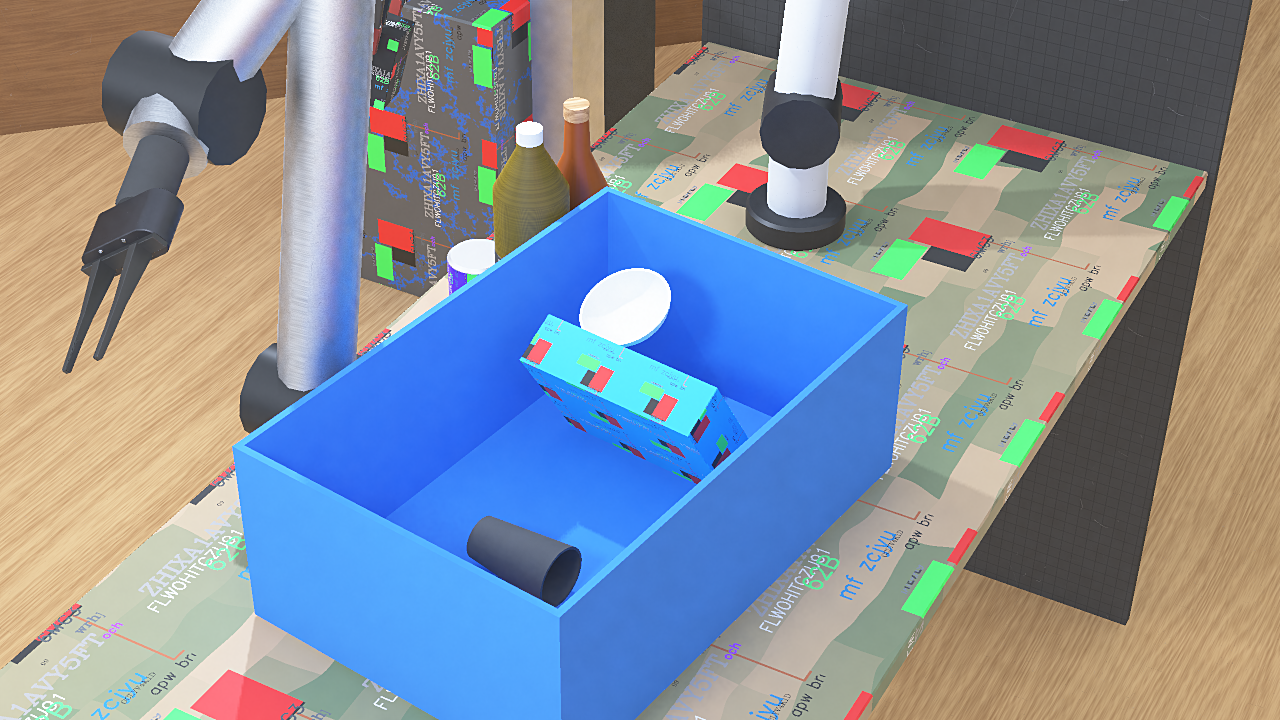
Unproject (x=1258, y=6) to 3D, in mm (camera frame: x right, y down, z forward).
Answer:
(1527, -873, 5163)

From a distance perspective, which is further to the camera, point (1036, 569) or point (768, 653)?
point (1036, 569)

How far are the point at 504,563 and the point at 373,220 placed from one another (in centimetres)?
201.1

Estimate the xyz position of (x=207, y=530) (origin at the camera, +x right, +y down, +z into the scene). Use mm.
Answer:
(-466, 184, 2254)

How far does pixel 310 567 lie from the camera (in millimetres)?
2036

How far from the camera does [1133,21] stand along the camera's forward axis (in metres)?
2.814

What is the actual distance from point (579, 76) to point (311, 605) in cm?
188.4

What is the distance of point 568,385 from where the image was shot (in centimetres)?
223.9

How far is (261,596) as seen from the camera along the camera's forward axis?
2121 millimetres

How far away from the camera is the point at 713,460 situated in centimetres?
222.2

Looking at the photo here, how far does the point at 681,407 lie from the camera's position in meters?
2.171

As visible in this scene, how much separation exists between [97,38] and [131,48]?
2628mm

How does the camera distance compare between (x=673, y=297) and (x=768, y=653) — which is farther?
(x=673, y=297)

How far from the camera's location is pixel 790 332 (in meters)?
2.332

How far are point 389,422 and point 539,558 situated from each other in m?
0.229

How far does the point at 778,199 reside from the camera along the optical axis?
2701mm

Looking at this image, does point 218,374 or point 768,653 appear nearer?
point 768,653
